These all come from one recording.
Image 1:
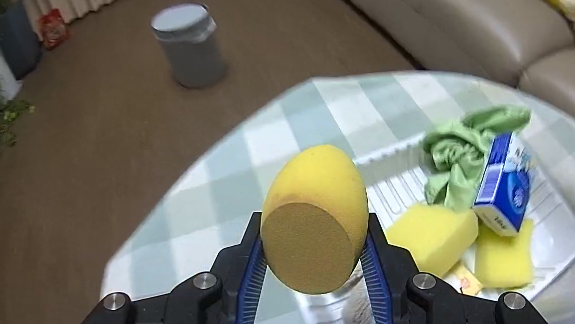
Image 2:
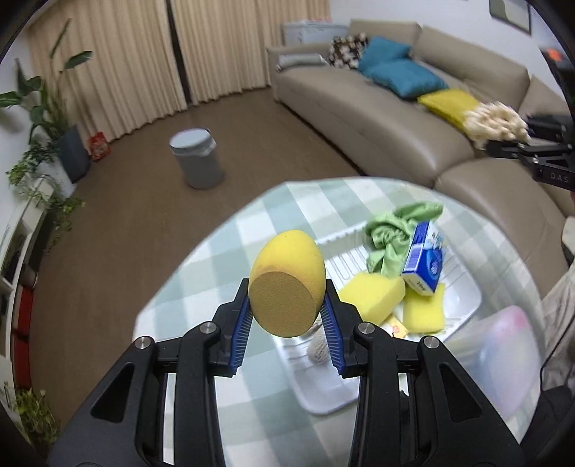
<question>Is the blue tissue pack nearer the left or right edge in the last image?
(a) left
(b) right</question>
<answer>b</answer>
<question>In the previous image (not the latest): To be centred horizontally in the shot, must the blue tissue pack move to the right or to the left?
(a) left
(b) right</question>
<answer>a</answer>
